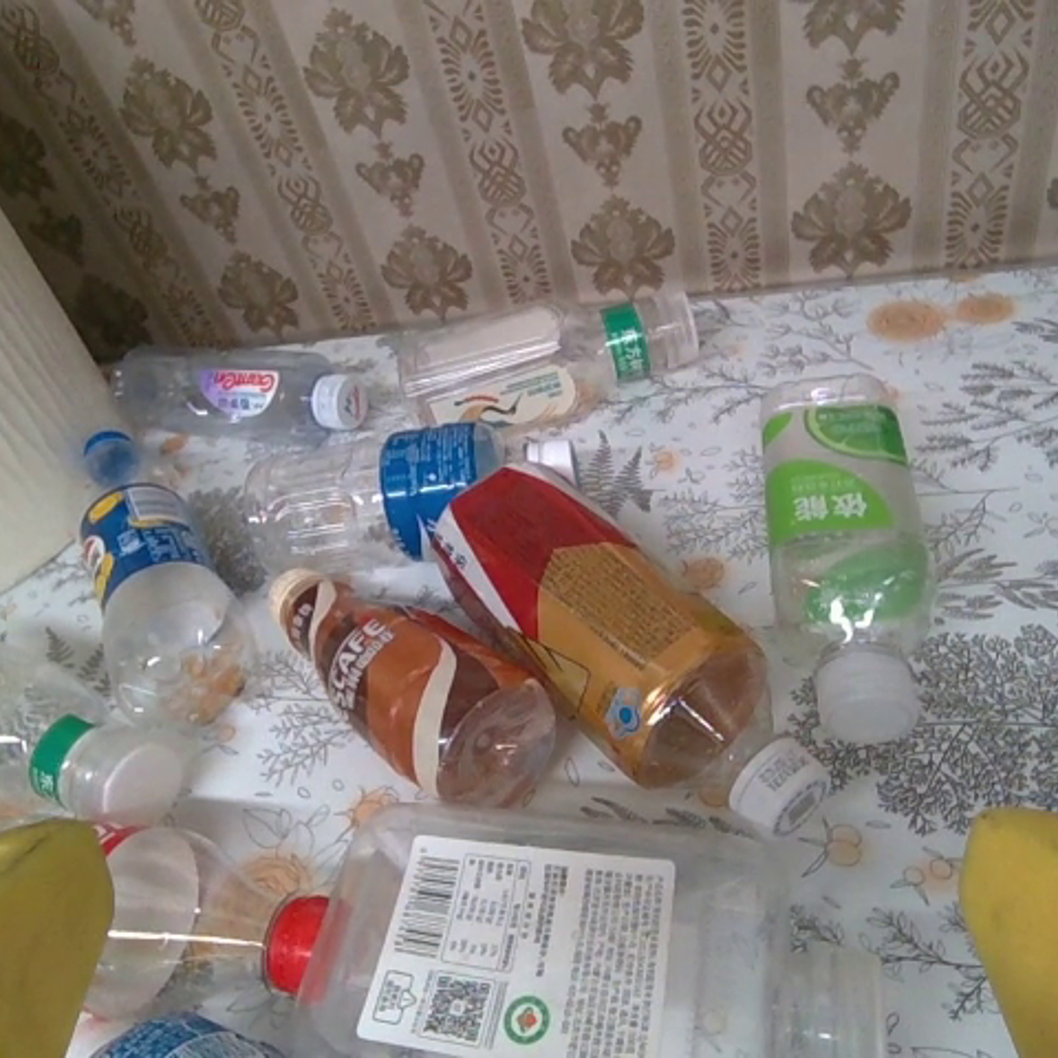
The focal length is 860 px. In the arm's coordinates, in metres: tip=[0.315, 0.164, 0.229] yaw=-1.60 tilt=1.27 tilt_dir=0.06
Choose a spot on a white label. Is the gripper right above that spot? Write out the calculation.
White label: pixel (541, 937)
Where the gripper would land: below the picture
Offset right in the picture ≈ -0.039 m
Offset up in the picture ≈ 0.056 m
Picture right, in the arm's axes = (cos(yaw), sin(yaw)) = (cos(-1.60), sin(-1.60)) = (-0.029, -1.000)
Picture up, in the arm's axes = (-sin(yaw), cos(yaw)) = (1.000, -0.029)
Move = offset right · picture right + offset up · picture up = -0.039 · (-0.029, -1.000) + 0.056 · (1.000, -0.029) = (0.057, 0.037) m
Target = tip + move = (0.315, 0.164) + (0.057, 0.037) = (0.372, 0.201) m
Length of the move = √(0.057² + 0.037²) = 0.068 m
Lined up (within 0.02 m)? 0.068 ≥ 0.02, so no
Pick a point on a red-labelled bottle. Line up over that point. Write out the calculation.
Red-labelled bottle: pixel (594, 618)
Where the gripper would land: below the picture
Offset right in the picture ≈ -0.013 m
Offset up in the picture ≈ 0.158 m
Picture right, in the arm's axes = (cos(yaw), sin(yaw)) = (cos(-1.60), sin(-1.60)) = (-0.029, -1.000)
Picture up, in the arm's axes = (-sin(yaw), cos(yaw)) = (1.000, -0.029)
Move = offset right · picture right + offset up · picture up = -0.013 · (-0.029, -1.000) + 0.158 · (1.000, -0.029) = (0.158, 0.008) m
Target = tip + move = (0.315, 0.164) + (0.158, 0.008) = (0.473, 0.172) m
Length of the move = √(0.158² + 0.008²) = 0.158 m
Lined up to begin with (within 0.02 m)? 0.158 ≥ 0.02, so no
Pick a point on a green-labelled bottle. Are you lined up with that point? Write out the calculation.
Green-labelled bottle: pixel (843, 530)
Where the gripper would land: below the picture
Offset right in the picture ≈ 0.081 m
Offset up in the picture ≈ 0.185 m
Picture right, in the arm's axes = (cos(yaw), sin(yaw)) = (cos(-1.60), sin(-1.60)) = (-0.029, -1.000)
Picture up, in the arm's axes = (-sin(yaw), cos(yaw)) = (1.000, -0.029)
Move = offset right · picture right + offset up · picture up = 0.081 · (-0.029, -1.000) + 0.185 · (1.000, -0.029) = (0.183, -0.086) m
Target = tip + move = (0.315, 0.164) + (0.183, -0.086) = (0.498, 0.078) m
Length of the move = √(0.183² + (-0.086)²) = 0.202 m
Lined up (within 0.02 m)? 0.202 ≥ 0.02, so no
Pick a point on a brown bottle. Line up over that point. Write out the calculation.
Brown bottle: pixel (419, 695)
Where the gripper would land: below the picture
Offset right in the picture ≈ -0.077 m
Offset up in the picture ≈ 0.138 m
Picture right, in the arm's axes = (cos(yaw), sin(yaw)) = (cos(-1.60), sin(-1.60)) = (-0.029, -1.000)
Picture up, in the arm's axes = (-sin(yaw), cos(yaw)) = (1.000, -0.029)
Move = offset right · picture right + offset up · picture up = -0.077 · (-0.029, -1.000) + 0.138 · (1.000, -0.029) = (0.140, 0.073) m
Target = tip + move = (0.315, 0.164) + (0.140, 0.073) = (0.455, 0.237) m
Length of the move = √(0.140² + 0.073²) = 0.158 m
Lined up to begin with (within 0.02 m)? 0.158 ≥ 0.02, so no
